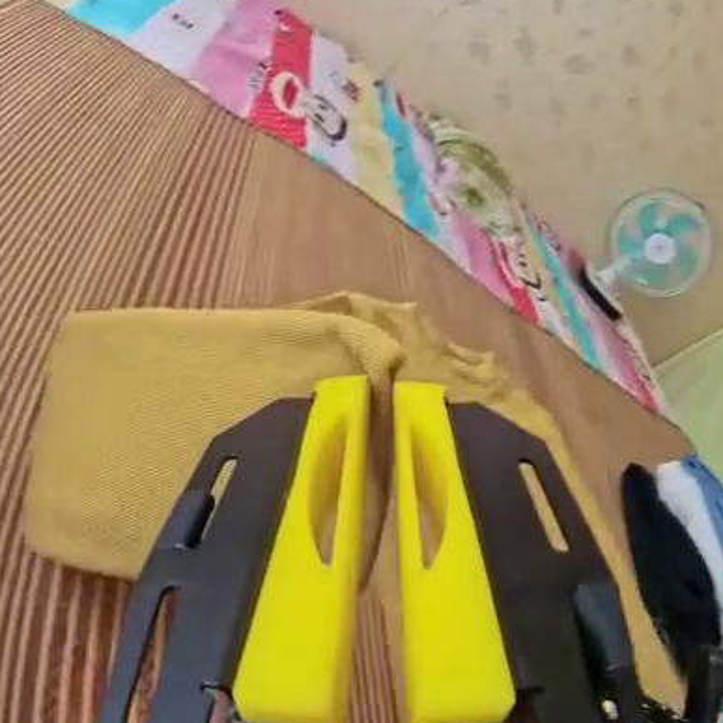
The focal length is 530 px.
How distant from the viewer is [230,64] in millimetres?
823

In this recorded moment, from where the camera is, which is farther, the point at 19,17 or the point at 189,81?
the point at 189,81

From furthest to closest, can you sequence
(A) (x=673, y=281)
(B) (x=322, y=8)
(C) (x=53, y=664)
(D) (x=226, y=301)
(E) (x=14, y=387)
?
(A) (x=673, y=281), (B) (x=322, y=8), (D) (x=226, y=301), (E) (x=14, y=387), (C) (x=53, y=664)

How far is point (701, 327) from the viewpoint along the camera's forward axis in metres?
2.20

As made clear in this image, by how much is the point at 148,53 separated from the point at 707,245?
5.212 ft

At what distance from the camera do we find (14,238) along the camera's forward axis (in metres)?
0.37

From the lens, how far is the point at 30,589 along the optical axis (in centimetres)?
24.7

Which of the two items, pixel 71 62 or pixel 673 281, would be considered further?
pixel 673 281

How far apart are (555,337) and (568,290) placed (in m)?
0.44

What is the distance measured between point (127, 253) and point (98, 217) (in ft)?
0.15

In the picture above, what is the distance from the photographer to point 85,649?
0.805 feet

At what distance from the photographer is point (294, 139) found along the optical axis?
0.80 m

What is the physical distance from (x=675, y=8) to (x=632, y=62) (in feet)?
0.73

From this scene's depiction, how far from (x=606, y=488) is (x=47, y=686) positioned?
88.3 cm

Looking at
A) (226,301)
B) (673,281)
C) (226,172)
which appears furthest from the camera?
(673,281)

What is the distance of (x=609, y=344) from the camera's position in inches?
57.40

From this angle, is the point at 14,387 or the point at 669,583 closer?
the point at 14,387

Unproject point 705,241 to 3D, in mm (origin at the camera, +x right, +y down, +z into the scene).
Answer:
(1074, -392, 1433)

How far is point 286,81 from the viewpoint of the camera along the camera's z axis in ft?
3.09

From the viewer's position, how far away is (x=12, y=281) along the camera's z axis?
0.35 metres

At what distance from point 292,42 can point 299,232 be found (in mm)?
748

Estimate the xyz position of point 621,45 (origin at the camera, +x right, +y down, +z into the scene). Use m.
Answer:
(0.756, -0.953, 1.307)

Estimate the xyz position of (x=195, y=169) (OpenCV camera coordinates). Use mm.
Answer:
(-195, -226, 584)
